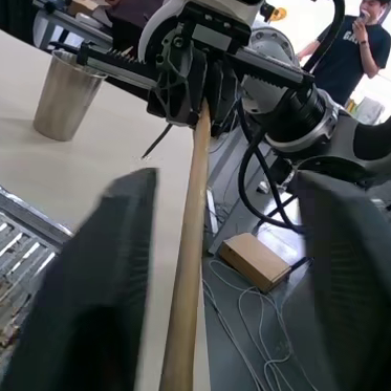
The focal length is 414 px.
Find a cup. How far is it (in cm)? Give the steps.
Pixel: (68, 95)
Opposite edges: (43, 86), (87, 110)
Apparent span = sqrt((87 - 43)**2 + (110 - 86)**2) = 50 px
Actual span ~ 5.5 cm
Depth = focal length * actual span / apparent span = 414 * 5.5 / 50 = 45.5 cm
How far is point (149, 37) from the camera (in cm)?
22.0
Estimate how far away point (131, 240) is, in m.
0.072
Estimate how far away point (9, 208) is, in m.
0.303
